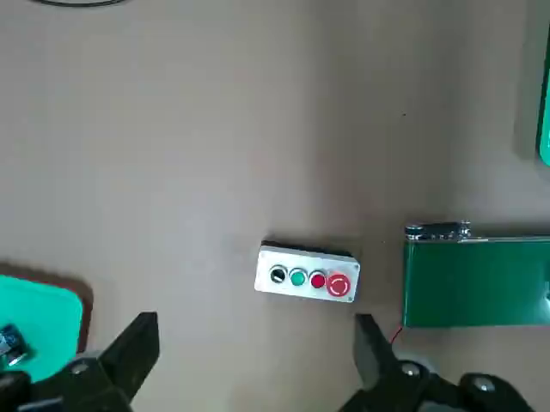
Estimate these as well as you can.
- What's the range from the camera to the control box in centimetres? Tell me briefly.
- About 54.7 centimeters from the camera.
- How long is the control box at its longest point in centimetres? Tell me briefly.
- Approximately 17.1 centimeters.
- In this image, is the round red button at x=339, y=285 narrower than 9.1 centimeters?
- yes
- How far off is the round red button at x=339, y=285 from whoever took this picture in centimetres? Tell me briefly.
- Roughly 53.7 centimeters from the viewpoint.
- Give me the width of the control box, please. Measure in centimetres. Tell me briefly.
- That'd be about 8.3 centimeters.
